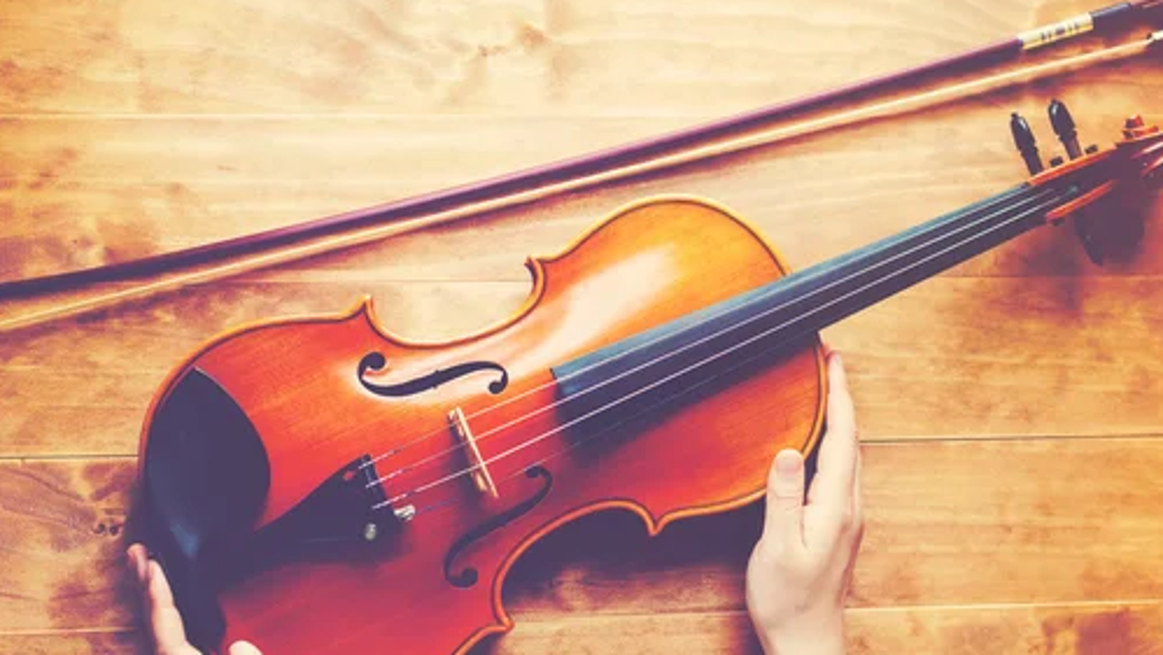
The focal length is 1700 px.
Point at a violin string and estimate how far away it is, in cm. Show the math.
Position in the image: (653, 362)
Endpoints: (360, 465), (1040, 194)
Apparent size = √((1040 - 360)² + (465 - 194)²) = 732 px
True size ≈ 39.2 cm
Distance = focal length × true size / apparent size = 1700 × 39.2 / 732 = 91.0 cm
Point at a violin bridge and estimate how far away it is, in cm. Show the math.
Position in the image: (471, 453)
Endpoints: (453, 411), (492, 497)
Apparent size = √((492 - 453)² + (497 - 411)²) = 94 px
True size ≈ 4.8 cm
Distance = focal length × true size / apparent size = 1700 × 4.8 / 94 = 86.8 cm
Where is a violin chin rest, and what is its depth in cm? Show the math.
Position in the image: (199, 492)
Endpoints: (196, 644), (203, 374)
Apparent size = √((203 - 196)² + (644 - 374)²) = 270 px
True size ≈ 13.4 cm
Distance = focal length × true size / apparent size = 1700 × 13.4 / 270 = 84.4 cm
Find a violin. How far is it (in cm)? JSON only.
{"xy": [525, 420], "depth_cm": 86.4}
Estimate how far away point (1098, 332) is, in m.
1.000
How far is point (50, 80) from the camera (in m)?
0.962
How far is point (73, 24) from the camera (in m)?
0.964
